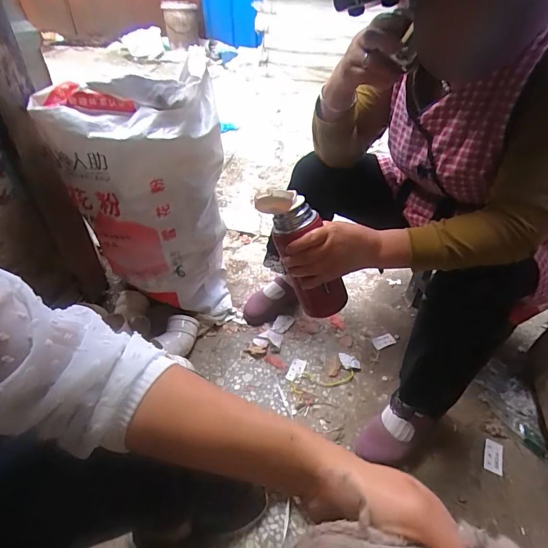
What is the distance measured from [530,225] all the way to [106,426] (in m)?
0.546

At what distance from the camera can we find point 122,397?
280 millimetres

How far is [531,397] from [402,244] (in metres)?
0.646

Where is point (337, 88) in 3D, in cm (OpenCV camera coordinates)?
(9.6, -27.8, 54.7)

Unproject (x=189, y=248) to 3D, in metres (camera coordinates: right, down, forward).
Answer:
(-0.195, -0.059, 0.842)

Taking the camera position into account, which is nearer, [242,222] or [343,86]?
[343,86]

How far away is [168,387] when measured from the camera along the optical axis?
0.946 feet

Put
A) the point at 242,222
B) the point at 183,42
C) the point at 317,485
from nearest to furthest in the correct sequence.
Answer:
the point at 317,485 < the point at 242,222 < the point at 183,42

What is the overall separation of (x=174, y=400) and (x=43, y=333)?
0.345 ft

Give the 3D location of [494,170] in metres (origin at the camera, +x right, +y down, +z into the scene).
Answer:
(0.332, -0.155, 0.547)

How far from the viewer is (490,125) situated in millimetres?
523

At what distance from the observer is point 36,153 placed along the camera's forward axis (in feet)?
2.315

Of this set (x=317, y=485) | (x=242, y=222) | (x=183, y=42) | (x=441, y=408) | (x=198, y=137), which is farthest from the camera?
(x=183, y=42)

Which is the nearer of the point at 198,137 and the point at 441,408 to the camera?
the point at 441,408

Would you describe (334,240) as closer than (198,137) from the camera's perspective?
Yes

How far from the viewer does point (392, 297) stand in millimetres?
1112

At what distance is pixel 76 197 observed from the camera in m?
0.743

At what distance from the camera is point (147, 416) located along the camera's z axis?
279 millimetres

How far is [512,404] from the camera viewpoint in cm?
85.5

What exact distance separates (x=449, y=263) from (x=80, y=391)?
0.470m

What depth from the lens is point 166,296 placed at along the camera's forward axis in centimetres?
89.9

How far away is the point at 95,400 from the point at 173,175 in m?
0.544

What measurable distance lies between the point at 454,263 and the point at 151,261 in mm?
635
